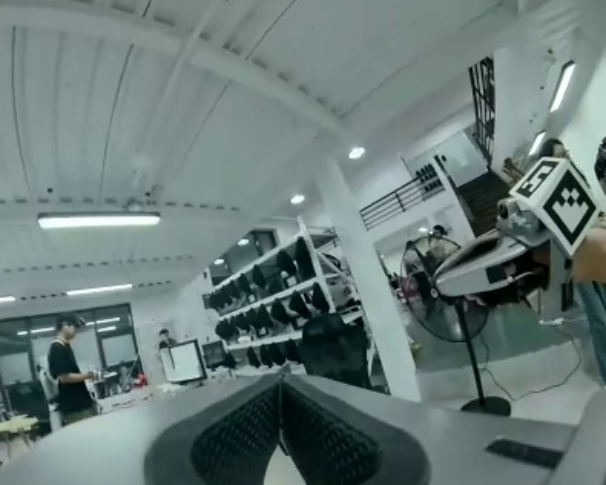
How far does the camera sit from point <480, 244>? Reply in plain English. Along the camera's viewing axis, point <480, 244> is 26.5 centimetres out.
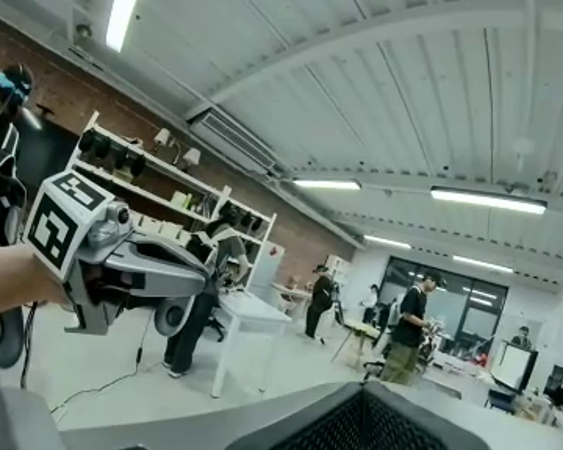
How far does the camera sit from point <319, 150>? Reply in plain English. Along the camera's viewing axis, point <319, 150> is 361.2 centimetres out.
